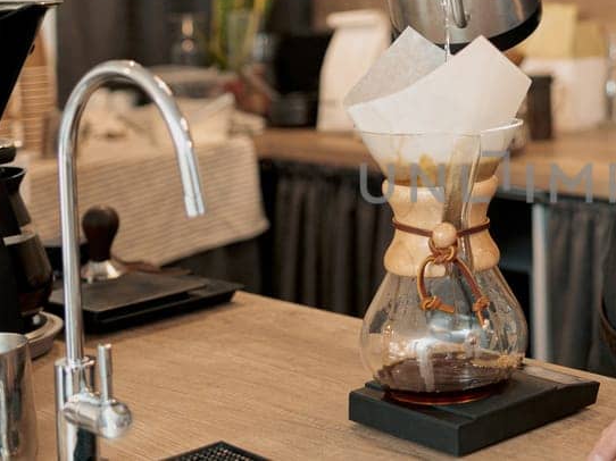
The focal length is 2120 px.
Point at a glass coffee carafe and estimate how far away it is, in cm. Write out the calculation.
Position in the image: (443, 270)
Edges: (443, 135), (443, 401)
Span in pixels = 401 - 135 = 266 px
True span ≈ 22.6 cm
Distance = focal length · true span / span in pixels = 2120 · 22.6 / 266 = 180.1 cm
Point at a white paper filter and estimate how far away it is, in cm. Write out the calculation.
Position in the image: (435, 94)
Edges: (347, 107), (529, 80)
Span in pixels = √((529 - 347)² + (107 - 80)²) = 184 px
True span ≈ 15.2 cm
Distance = focal length · true span / span in pixels = 2120 · 15.2 / 184 = 175.1 cm
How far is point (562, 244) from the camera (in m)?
3.347
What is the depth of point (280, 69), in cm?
394.6
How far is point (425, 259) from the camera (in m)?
1.779
